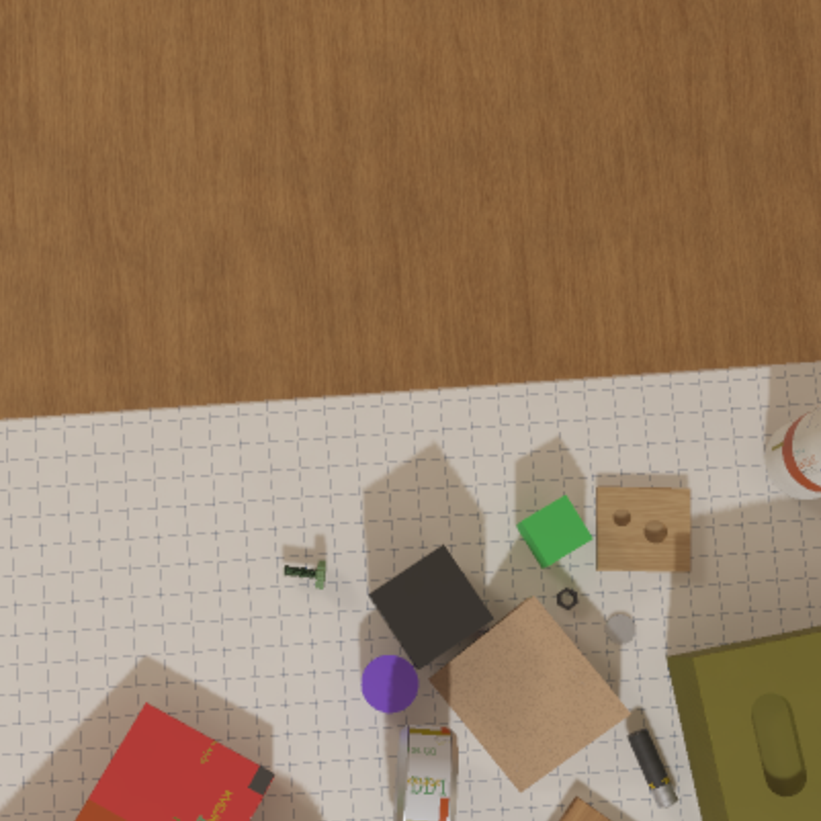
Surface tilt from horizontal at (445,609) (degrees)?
Approx. 0°
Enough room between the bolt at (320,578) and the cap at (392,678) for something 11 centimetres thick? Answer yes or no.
No
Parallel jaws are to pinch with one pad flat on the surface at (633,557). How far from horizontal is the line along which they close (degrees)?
Approx. 90°
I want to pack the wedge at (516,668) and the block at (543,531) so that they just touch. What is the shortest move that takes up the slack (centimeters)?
Approx. 2 centimetres
